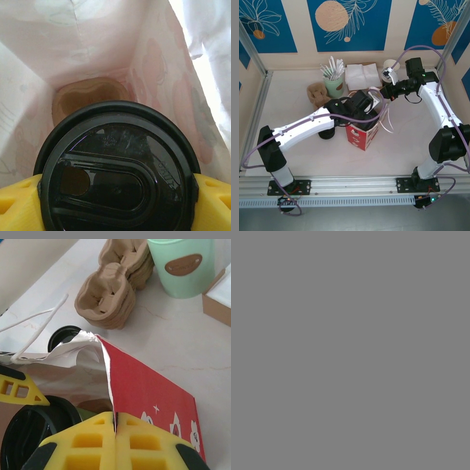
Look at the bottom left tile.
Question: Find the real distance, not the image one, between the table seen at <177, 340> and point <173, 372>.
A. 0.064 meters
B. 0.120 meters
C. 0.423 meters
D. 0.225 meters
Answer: A

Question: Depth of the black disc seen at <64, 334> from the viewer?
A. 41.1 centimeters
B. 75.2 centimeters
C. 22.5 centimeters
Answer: A

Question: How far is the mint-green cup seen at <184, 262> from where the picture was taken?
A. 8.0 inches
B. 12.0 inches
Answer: B

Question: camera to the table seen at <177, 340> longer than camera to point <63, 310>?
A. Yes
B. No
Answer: B

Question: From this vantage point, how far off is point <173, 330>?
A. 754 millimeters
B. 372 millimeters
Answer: B

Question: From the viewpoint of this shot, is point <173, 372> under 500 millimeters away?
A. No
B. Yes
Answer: B

